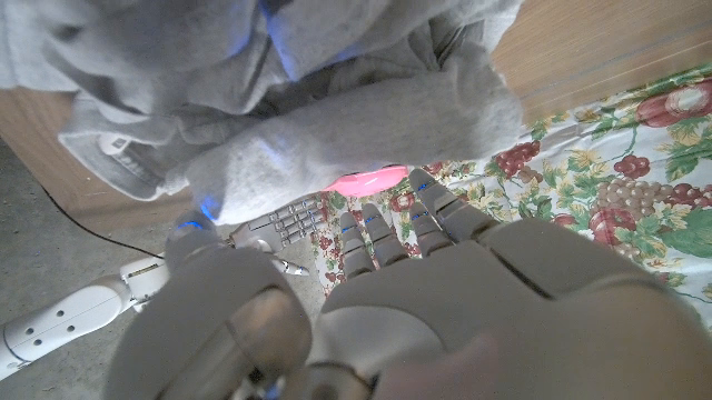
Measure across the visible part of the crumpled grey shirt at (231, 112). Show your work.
Actual size: about 23.0 cm
Endpoints: (72, 112), (522, 112)
Size in the image = 522 - 72 = 450 px
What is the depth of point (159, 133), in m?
0.131
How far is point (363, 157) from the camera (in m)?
0.117
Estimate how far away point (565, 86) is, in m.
0.337
